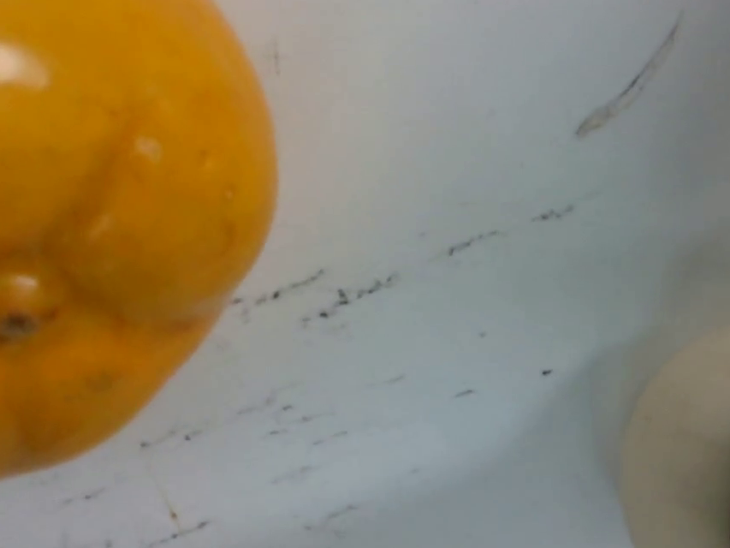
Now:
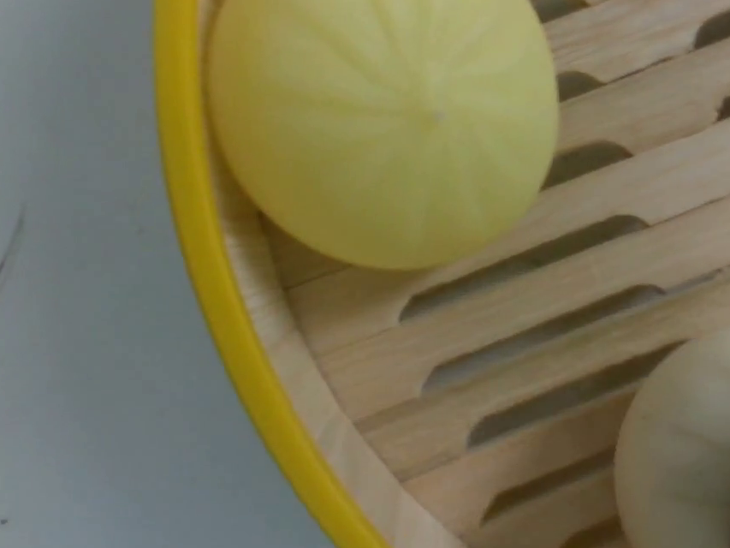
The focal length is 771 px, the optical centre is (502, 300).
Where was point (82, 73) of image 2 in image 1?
out of view
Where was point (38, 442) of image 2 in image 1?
[616, 297]
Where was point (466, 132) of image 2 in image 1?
out of view
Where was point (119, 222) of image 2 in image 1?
out of view
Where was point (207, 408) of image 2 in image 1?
out of view
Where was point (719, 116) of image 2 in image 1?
out of view
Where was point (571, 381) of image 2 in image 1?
out of view
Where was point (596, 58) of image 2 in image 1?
out of view
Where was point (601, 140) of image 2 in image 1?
out of view
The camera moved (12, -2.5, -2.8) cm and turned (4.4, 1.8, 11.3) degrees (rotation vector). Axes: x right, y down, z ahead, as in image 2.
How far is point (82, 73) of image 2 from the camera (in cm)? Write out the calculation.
Match in image 1: out of view, so can't triangulate
Depth ≈ 16.6 cm
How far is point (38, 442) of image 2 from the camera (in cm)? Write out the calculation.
Match in image 1: (616, 297)
Lens distortion: small
With the camera's turn undone = (616, 297) rotated by (-4.4, -1.8, -11.3) degrees = (595, 336)
Shift in x = 595 − 38 = 557 px
Pixels from centre = 595 − 502 = 93 px
Depth = (focal length × move right − pixels from centre × move ahead) / shift = (771 × 12 − 93 × (-2.8)) / 557 = (9252 − (-260.4)) / 557 = 9512.4 / 557 = 17.1 cm
